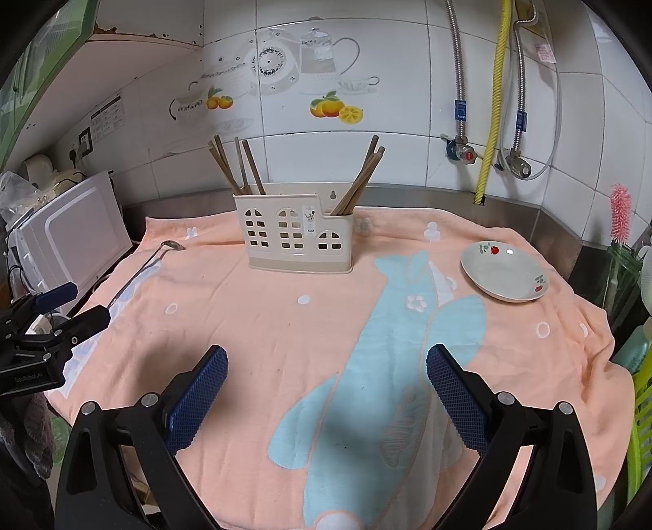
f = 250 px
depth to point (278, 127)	0.430 m
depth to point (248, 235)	0.419 m
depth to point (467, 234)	0.459 m
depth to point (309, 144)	0.448 m
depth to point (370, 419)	0.228 m
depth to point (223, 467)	0.182 m
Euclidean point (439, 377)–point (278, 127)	0.500 m
